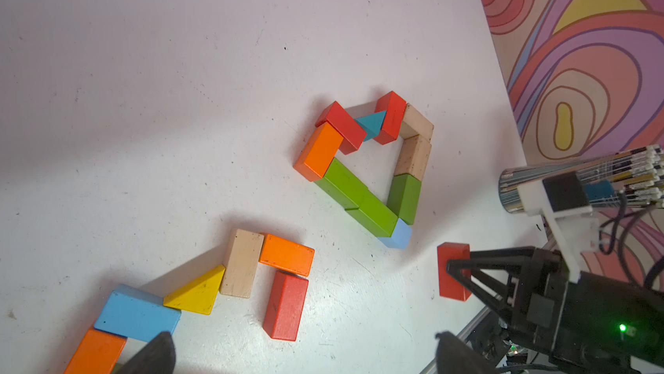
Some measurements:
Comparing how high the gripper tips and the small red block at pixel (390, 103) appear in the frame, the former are lower.
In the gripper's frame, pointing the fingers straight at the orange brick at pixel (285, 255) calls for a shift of 17 millimeters to the left and 90 millimeters down.
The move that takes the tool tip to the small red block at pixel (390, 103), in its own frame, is 123 millimeters to the right, 31 millimeters up and 318 millimeters forward.
